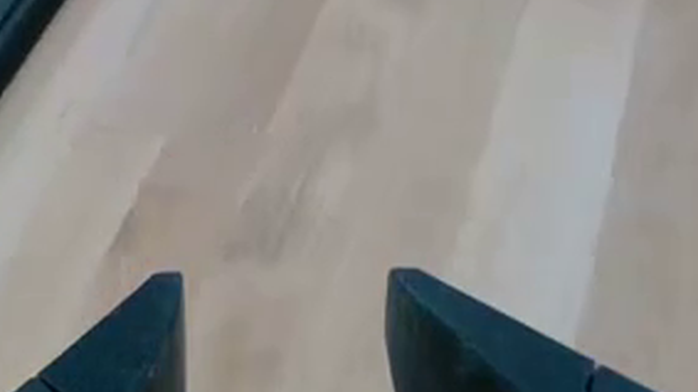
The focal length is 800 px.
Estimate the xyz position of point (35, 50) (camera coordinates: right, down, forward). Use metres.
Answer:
(-0.175, -0.081, 0.421)

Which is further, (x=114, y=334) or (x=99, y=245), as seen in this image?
(x=99, y=245)

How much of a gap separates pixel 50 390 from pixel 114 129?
324mm

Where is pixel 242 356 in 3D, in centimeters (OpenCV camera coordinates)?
(-4.1, 6.0, 30.0)

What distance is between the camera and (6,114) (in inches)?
15.61

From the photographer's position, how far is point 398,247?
12.40 inches

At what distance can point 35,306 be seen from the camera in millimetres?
328

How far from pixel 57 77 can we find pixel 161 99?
6.9 cm

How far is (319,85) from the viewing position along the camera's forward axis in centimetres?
36.8

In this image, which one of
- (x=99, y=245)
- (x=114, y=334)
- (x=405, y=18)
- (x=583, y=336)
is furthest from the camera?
(x=405, y=18)

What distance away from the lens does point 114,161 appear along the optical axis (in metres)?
0.365

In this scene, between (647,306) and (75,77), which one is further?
(75,77)

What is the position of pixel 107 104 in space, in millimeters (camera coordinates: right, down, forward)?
(-122, -46, 386)

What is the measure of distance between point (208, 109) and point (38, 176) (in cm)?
8.9

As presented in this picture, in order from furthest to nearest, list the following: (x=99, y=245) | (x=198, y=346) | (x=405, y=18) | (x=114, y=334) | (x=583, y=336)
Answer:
(x=405, y=18), (x=99, y=245), (x=198, y=346), (x=583, y=336), (x=114, y=334)

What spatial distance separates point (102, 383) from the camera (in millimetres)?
71

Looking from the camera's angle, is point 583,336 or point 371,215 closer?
point 583,336

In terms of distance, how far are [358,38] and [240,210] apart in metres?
0.104

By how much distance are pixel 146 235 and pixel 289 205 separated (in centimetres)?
6.4

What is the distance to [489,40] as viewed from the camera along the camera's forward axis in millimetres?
364

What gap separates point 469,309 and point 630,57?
0.276m

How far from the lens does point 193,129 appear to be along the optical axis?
368mm

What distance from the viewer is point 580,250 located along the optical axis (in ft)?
0.989
